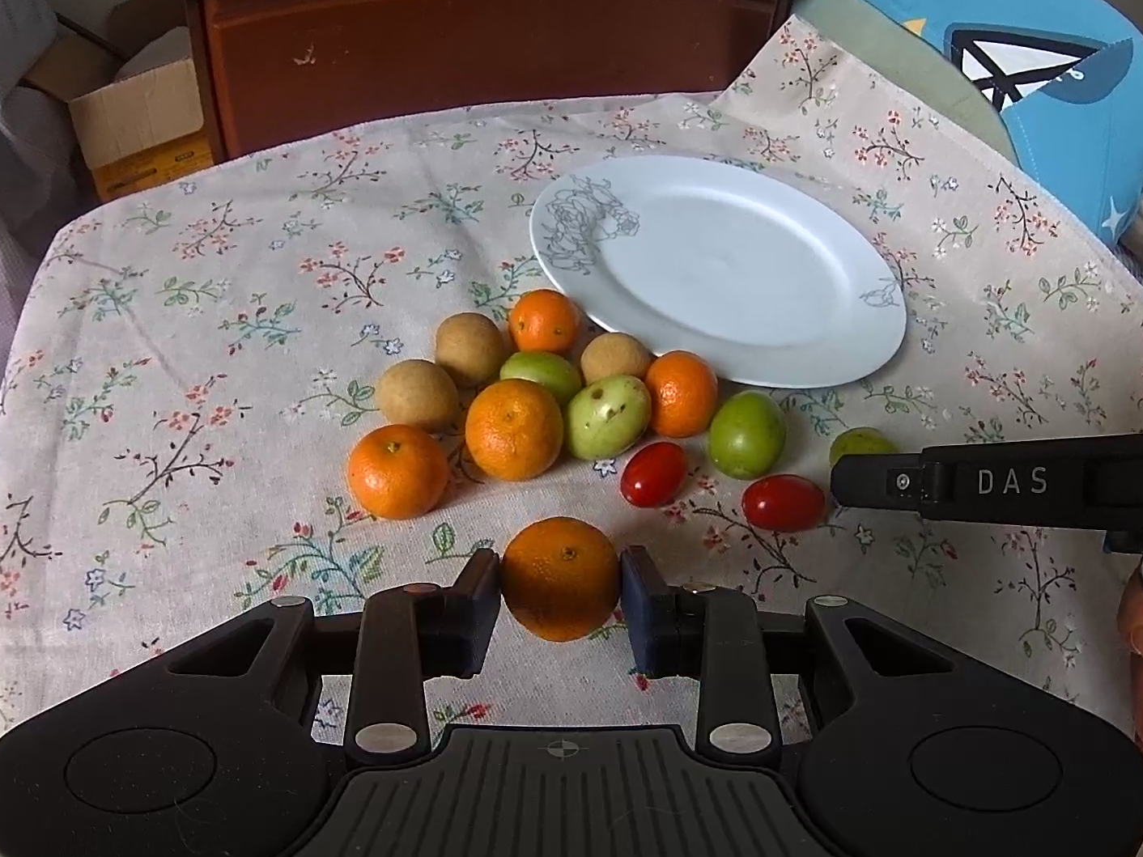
Relative to the camera, the orange at pixel [561, 574] sits at a depth of 141 millimetres.
The estimated width of the green fruit at pixel [749, 432] is 32 millimetres.
Comparing the green fruit at pixel [749, 432] with the white plate at pixel [714, 260], the object at greater depth is the white plate.
